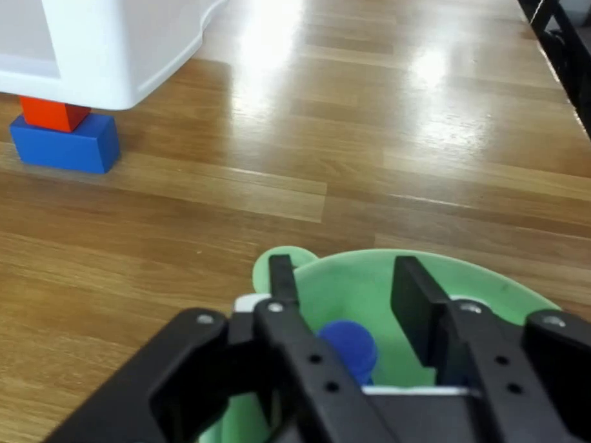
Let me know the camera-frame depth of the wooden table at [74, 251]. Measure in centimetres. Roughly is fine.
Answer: About 26 centimetres.
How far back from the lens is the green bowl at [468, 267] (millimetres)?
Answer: 212 millimetres from the camera.
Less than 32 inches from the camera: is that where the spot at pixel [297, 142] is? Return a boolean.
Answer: True
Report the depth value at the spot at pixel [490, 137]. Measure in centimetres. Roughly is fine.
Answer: 39 centimetres.
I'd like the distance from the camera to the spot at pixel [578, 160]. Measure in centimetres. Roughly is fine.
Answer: Roughly 38 centimetres.
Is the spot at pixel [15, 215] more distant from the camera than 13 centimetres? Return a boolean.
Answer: True
